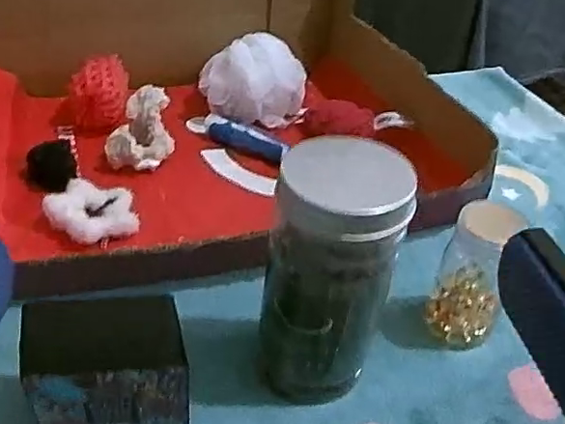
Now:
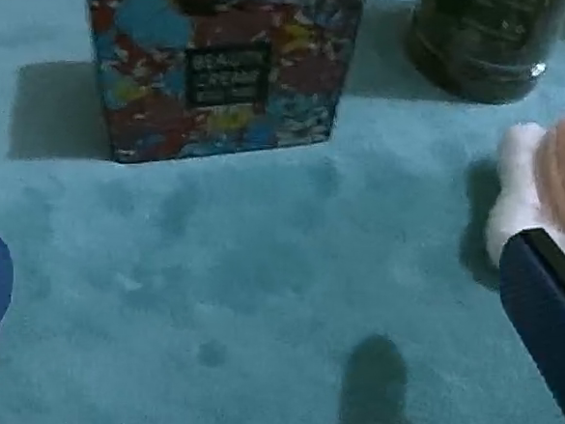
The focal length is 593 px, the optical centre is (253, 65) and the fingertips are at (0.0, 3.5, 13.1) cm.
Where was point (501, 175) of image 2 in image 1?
out of view
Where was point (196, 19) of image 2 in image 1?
[85, 389]
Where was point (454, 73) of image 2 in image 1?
[283, 387]
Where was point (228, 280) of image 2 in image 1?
out of view
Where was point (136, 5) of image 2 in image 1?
[49, 382]
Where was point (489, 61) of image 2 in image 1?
[304, 382]
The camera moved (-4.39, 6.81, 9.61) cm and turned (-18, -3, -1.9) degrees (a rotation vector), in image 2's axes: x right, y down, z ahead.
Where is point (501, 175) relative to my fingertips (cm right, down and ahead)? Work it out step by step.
Match in image 1: out of view, so can't triangulate
Estimated depth ≈ 15.9 cm
Right of the camera ≈ 7.2 cm
Down from the camera ≈ 3.2 cm
From the fingertips = (right, down, depth) − fingertips = (7.2, 3.2, 15.9) − (0.0, 3.5, 13.1) = (7.2, -0.3, 2.8) cm
Between the fingers? no
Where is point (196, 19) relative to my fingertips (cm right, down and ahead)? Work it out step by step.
Match in image 1: (85, 389)
Lens distortion: too large to triangulate
Estimated depth ≈ 13.9 cm
Right of the camera = (x − centre x) × depth / focal length = (196 − 253) × 13.9 / 593 = -1.3 cm
Down from the camera = (y − centre y) × depth / focal length = (19 − 65) × 13.9 / 593 = -1.1 cm
From the fingertips = (right, down, depth) − fingertips = (-1.3, -1.1, 13.9) − (0.0, 3.5, 13.1) = (-1.3, -4.6, 0.8) cm
Between the fingers? no
